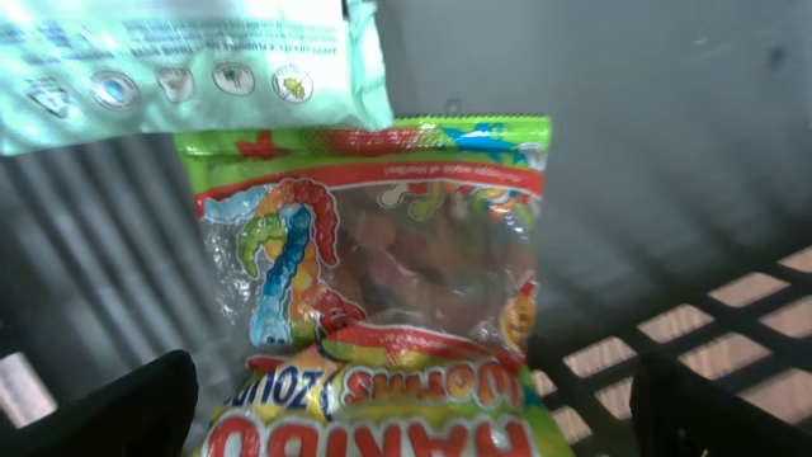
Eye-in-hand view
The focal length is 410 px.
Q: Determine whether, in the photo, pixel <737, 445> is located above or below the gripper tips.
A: Pixel <737, 445> appears below the gripper tips in the photo.
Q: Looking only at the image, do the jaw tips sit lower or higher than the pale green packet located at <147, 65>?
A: The jaw tips are lower in the image.
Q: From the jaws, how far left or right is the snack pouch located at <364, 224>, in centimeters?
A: Probably 1.5 cm to the left.
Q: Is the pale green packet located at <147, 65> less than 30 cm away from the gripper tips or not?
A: yes
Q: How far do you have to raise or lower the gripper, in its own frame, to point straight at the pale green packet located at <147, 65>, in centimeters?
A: You'd move 6.3 cm up.
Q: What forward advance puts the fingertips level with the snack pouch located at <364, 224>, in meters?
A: Close to 0.069 m.
